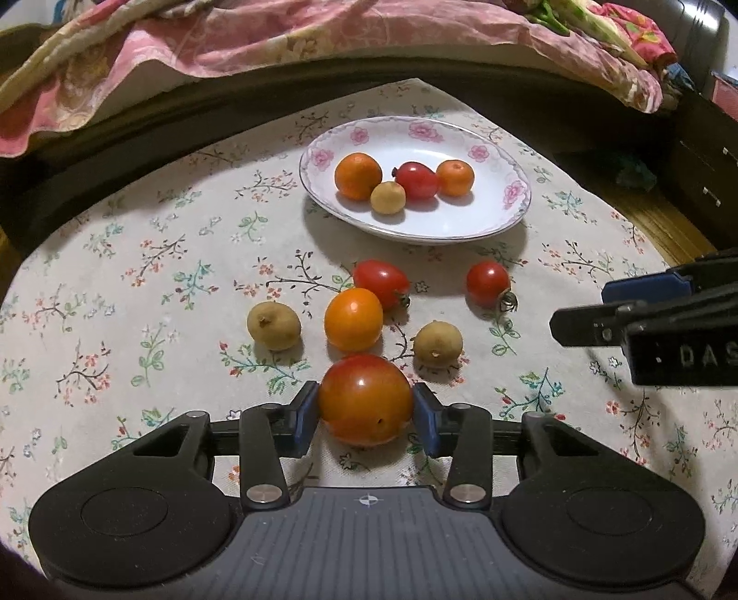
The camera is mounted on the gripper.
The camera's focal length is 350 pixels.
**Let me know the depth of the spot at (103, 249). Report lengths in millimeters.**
228

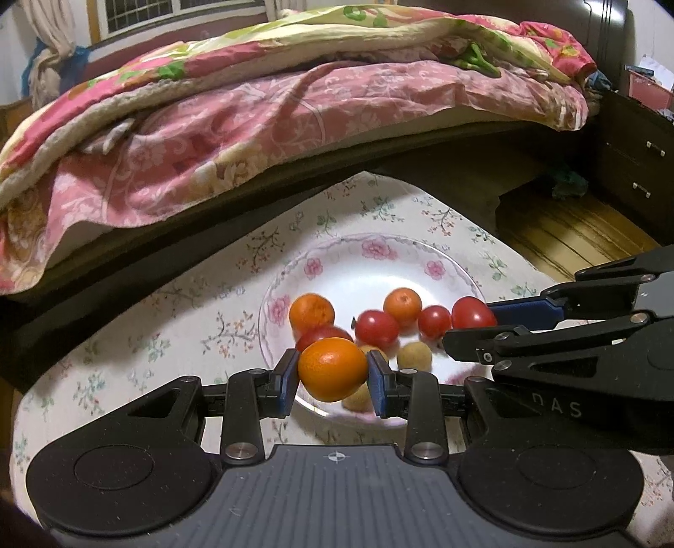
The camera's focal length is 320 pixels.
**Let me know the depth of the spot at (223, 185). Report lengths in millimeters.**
263

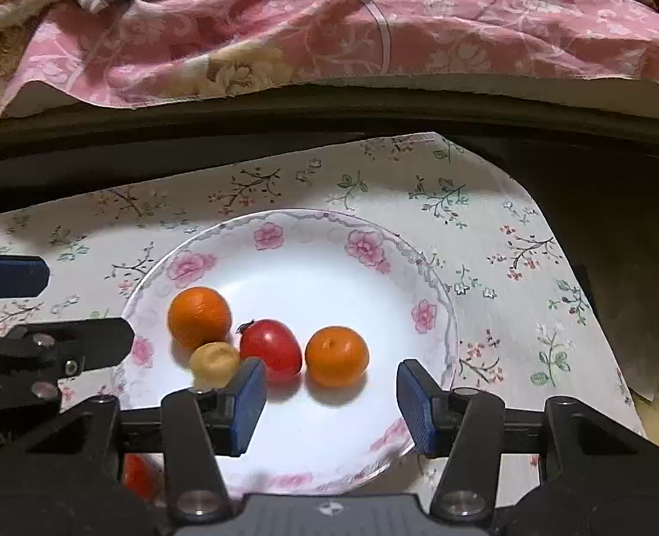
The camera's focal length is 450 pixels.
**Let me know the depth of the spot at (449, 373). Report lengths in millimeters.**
205

